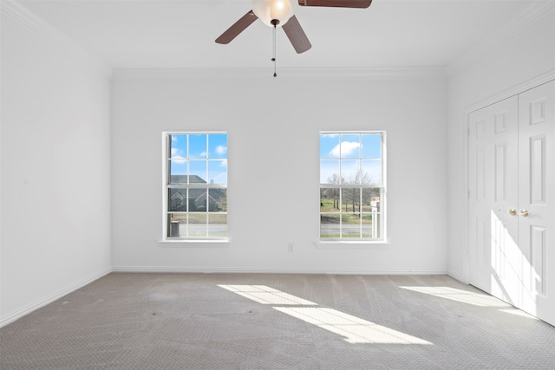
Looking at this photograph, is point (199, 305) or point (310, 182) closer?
point (199, 305)

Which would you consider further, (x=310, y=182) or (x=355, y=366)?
(x=310, y=182)

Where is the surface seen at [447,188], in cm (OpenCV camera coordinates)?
(231, 5, 455)

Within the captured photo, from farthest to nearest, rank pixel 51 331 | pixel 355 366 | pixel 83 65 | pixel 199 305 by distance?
pixel 83 65 > pixel 199 305 > pixel 51 331 > pixel 355 366

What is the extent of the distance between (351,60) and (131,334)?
12.6 feet

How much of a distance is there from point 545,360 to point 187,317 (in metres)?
2.76

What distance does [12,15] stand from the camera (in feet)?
9.68

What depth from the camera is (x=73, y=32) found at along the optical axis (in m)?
3.51

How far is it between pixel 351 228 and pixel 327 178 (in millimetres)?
786

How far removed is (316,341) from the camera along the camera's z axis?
8.47 feet

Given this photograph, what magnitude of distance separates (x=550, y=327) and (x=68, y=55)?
17.8ft

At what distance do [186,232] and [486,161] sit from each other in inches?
155

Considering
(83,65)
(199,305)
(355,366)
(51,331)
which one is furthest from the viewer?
(83,65)

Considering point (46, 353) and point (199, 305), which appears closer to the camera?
point (46, 353)

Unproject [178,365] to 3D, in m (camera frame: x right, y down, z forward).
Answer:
(-0.67, 1.21, 2.25)

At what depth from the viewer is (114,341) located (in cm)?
257

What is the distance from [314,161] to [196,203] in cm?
179

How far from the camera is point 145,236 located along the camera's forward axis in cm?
468

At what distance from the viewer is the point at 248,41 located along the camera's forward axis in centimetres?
371

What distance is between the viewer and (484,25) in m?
3.35

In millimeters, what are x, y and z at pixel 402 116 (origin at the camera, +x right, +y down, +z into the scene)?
(1716, -938, 4590)

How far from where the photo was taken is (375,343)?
255 centimetres

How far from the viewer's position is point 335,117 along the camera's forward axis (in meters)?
4.62
